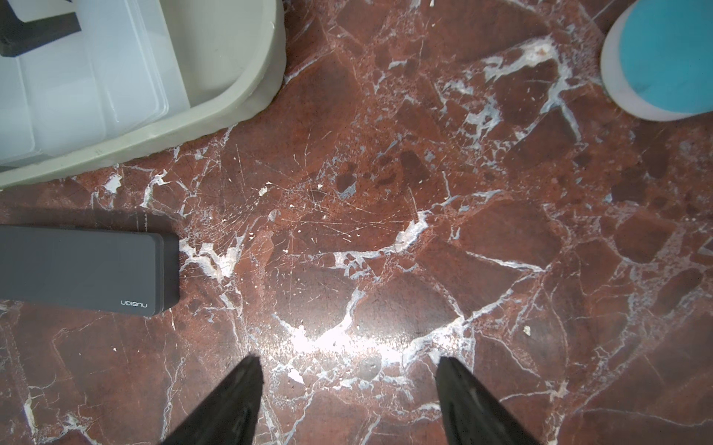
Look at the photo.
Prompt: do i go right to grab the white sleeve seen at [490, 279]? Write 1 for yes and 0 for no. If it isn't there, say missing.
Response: missing

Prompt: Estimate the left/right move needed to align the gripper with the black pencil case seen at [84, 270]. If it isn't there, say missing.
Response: left: 0.241 m

